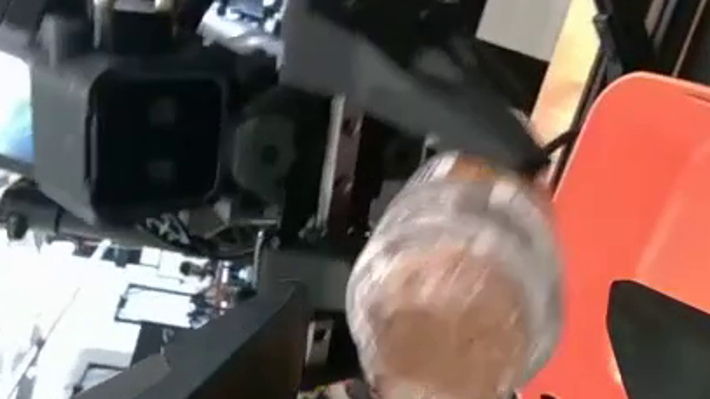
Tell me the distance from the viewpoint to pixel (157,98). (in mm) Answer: Roughly 177 millimetres from the viewpoint.
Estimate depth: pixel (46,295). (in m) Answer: Estimated at 4.310 metres.
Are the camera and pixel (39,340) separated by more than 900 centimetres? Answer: no
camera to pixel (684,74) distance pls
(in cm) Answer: I'd say 36.4 centimetres.
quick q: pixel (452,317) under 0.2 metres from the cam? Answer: yes
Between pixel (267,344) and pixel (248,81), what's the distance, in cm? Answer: The distance is about 13.1 centimetres.
